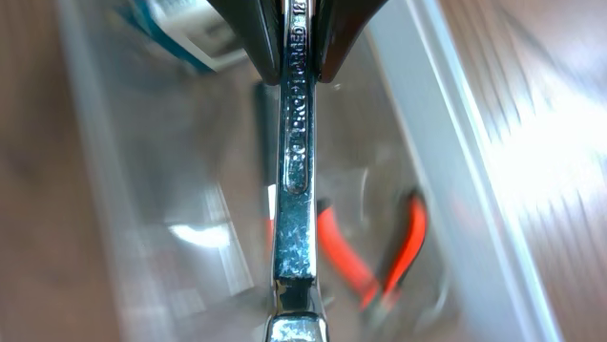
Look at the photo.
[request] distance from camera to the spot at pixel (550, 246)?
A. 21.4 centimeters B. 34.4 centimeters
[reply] A
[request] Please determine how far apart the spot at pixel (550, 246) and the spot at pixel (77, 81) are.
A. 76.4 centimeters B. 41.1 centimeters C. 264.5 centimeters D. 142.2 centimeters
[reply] B
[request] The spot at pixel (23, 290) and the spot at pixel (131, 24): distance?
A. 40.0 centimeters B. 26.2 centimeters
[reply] B
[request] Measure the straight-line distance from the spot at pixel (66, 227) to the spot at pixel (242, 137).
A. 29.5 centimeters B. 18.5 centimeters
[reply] B
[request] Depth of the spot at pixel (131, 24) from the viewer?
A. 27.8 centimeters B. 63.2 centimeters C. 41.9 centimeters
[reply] A
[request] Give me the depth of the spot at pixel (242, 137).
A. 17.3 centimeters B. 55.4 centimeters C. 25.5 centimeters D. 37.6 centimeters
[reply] C
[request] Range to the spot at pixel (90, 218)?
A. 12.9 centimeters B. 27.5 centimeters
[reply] B
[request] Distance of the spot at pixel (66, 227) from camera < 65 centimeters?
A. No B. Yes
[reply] B
